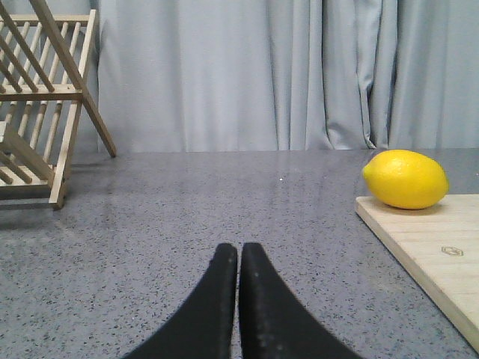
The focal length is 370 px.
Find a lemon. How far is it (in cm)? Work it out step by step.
Position in the image: (405, 179)
Endpoints: (398, 206), (412, 151)
Size in pixels = √((412 − 398)² + (206 − 151)²) = 57 px
Physical size ≈ 6.1 cm
Distance = focal length × physical size / size in pixels = 370 × 6.1 / 57 = 39.6 cm
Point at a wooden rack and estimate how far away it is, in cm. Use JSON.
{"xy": [50, 39], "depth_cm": 45.8}
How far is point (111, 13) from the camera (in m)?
0.690
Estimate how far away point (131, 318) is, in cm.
27.2
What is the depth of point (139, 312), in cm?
27.9
